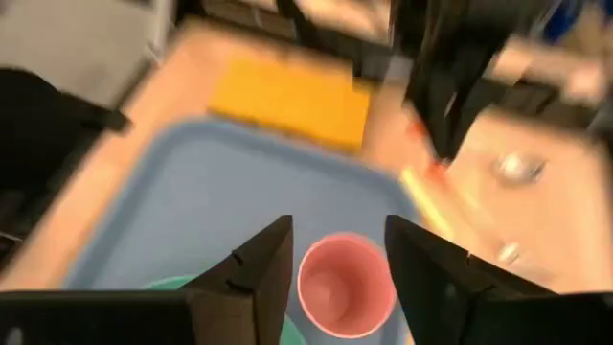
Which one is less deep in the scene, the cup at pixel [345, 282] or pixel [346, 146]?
The cup at pixel [345, 282], it seems.
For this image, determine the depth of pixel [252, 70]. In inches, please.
Roughly 19.0in from the viewpoint.
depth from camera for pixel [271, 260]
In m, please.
I'd estimate 0.072m.
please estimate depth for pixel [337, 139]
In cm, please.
Around 44.4cm.
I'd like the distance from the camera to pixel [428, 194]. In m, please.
0.435m from the camera.
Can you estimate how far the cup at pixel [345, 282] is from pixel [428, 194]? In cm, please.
Around 17.8cm.
